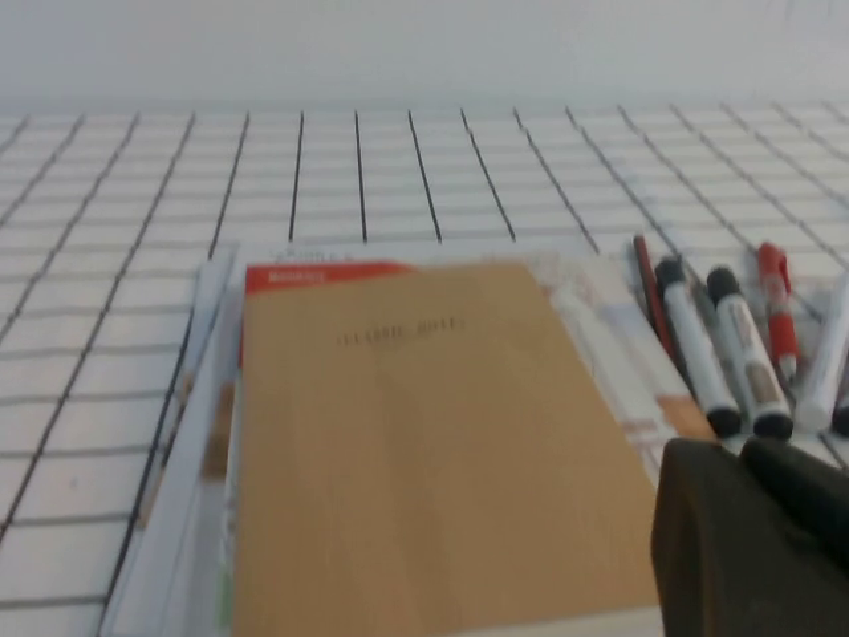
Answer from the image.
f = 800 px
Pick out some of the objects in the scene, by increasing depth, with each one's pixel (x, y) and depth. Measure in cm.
1. brown cardboard notebook: [431, 453], 29.2 cm
2. red pencil: [655, 311], 43.1 cm
3. red marker: [774, 278], 45.3 cm

